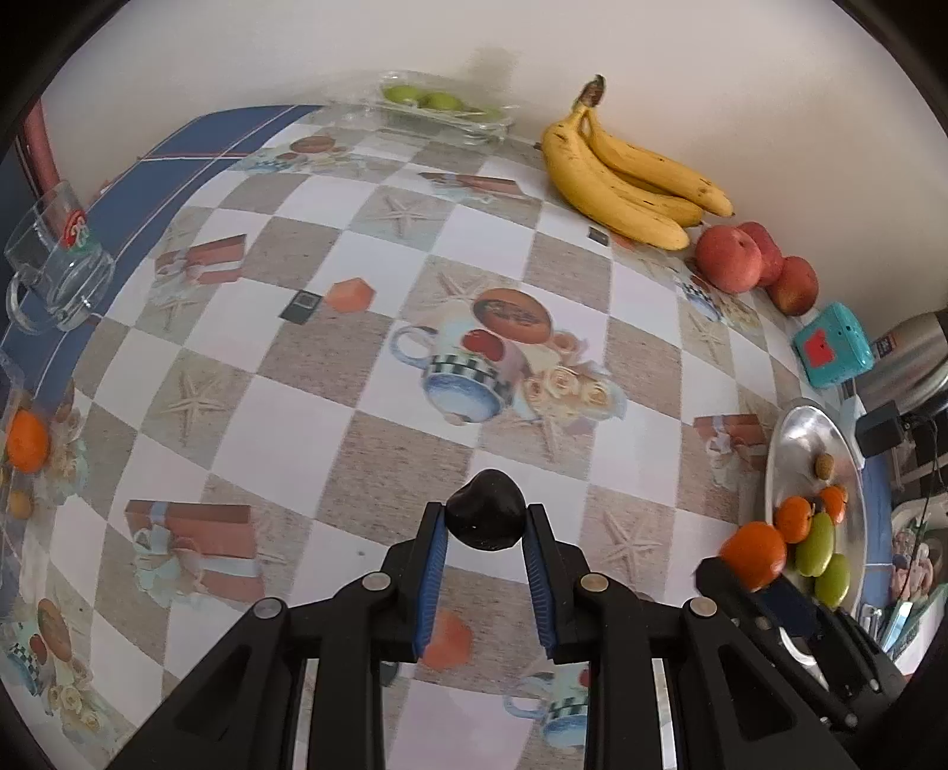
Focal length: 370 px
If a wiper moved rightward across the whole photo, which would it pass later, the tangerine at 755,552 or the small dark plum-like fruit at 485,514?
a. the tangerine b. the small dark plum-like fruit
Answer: a
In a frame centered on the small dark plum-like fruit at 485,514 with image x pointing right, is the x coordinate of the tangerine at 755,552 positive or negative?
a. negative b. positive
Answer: b
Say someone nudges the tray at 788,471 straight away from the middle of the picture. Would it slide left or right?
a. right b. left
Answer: a
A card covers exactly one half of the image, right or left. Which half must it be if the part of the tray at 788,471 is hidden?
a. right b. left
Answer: a
